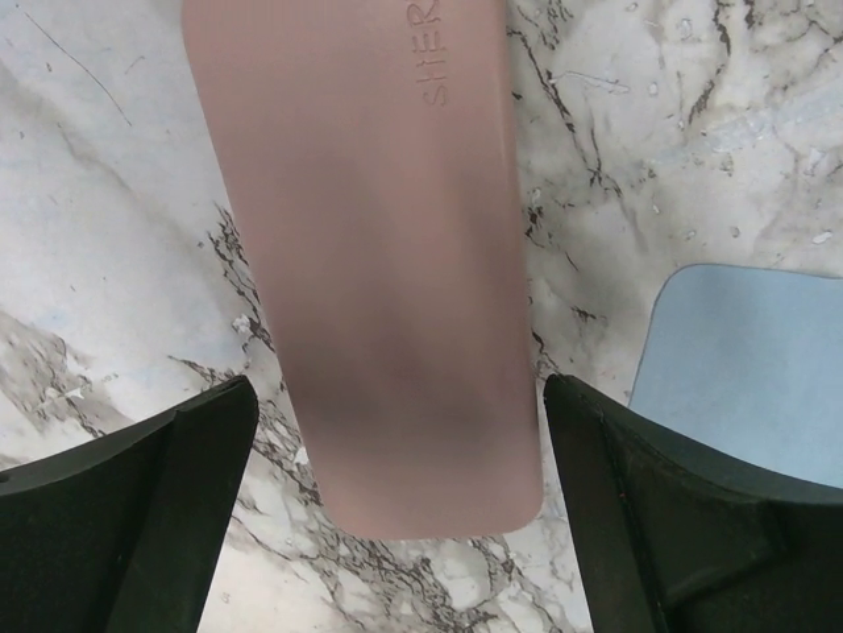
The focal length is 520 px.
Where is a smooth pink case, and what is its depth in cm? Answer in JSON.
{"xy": [376, 251], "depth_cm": 12.3}
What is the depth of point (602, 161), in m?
0.140
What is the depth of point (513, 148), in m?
0.115
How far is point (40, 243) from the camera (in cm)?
16.4
